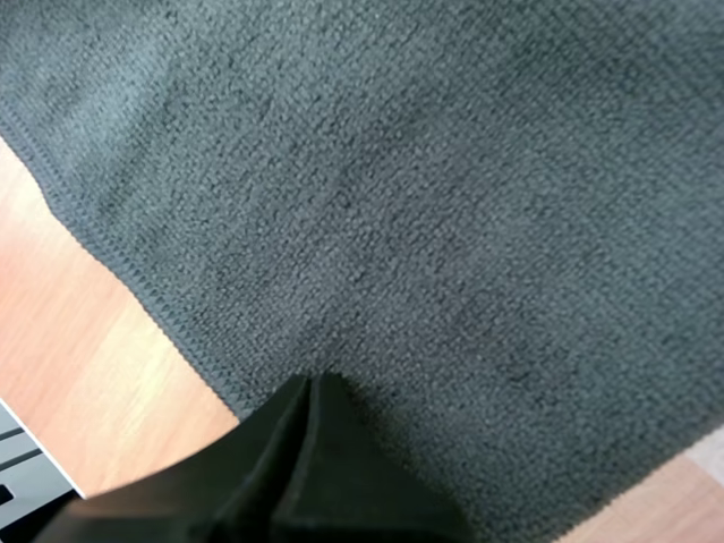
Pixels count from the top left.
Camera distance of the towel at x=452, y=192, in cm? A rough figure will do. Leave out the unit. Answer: 10
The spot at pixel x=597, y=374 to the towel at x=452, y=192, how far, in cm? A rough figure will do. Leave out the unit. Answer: 5
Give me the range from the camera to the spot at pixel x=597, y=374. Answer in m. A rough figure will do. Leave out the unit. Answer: 0.09
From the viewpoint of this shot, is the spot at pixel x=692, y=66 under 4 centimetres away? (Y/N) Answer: N
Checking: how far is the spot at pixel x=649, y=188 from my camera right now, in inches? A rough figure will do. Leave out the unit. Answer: 4
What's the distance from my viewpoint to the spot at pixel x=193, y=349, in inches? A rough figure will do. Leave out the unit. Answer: 5
